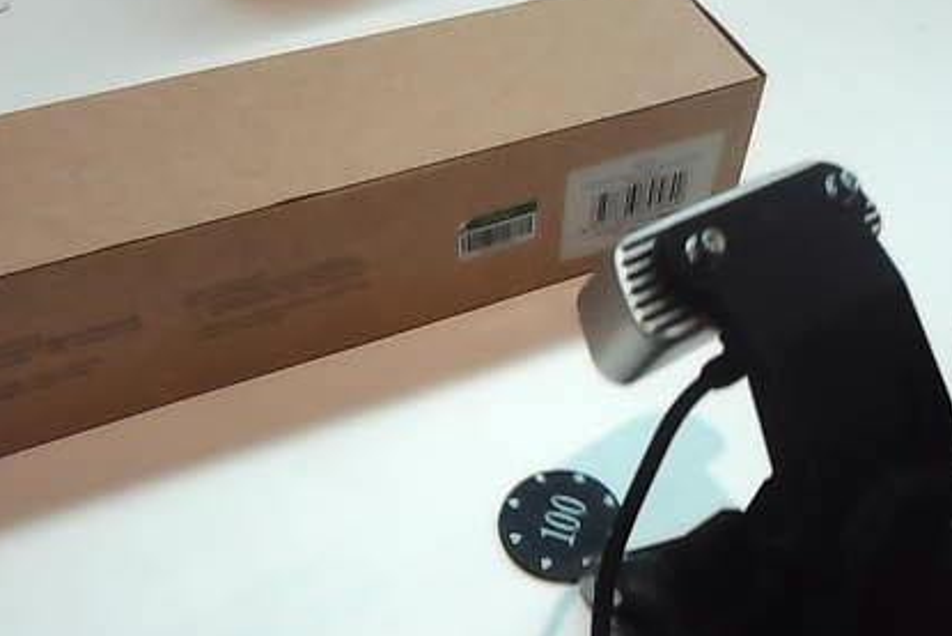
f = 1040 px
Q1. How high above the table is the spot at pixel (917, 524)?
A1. 10.6 centimeters

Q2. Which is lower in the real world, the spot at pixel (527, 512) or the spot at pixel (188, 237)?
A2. the spot at pixel (527, 512)

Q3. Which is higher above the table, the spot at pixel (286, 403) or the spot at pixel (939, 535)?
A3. the spot at pixel (939, 535)

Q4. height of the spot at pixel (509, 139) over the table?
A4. 6.6 centimeters

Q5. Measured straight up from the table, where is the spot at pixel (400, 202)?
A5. 5.5 centimeters

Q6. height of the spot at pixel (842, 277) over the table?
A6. 13.0 centimeters

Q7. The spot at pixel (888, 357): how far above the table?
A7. 12.0 centimeters

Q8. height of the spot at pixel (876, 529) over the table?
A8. 10.6 centimeters

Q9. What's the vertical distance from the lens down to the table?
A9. 27.5 centimeters

